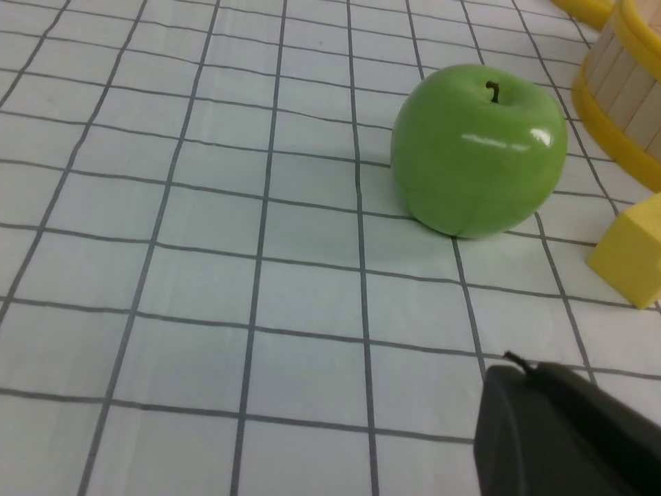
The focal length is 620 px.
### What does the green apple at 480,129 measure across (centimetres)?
8.0 centimetres

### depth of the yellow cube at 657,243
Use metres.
0.286 metres

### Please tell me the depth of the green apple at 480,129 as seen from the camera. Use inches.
10.7 inches

